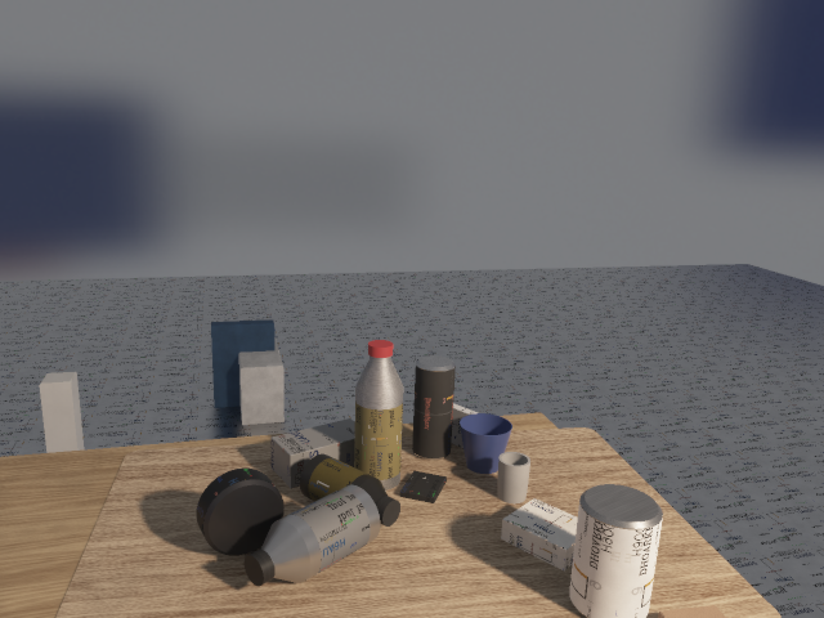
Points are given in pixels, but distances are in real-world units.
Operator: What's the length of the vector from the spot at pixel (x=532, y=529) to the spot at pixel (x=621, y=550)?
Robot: 142 mm
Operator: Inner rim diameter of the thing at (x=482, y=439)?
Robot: 67 mm
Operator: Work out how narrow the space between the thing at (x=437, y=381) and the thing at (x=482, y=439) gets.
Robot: 15 mm
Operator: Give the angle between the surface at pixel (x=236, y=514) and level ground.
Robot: 90°
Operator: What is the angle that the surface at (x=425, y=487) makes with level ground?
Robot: 0°
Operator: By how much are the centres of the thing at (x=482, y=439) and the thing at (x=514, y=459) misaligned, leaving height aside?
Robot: 80 mm
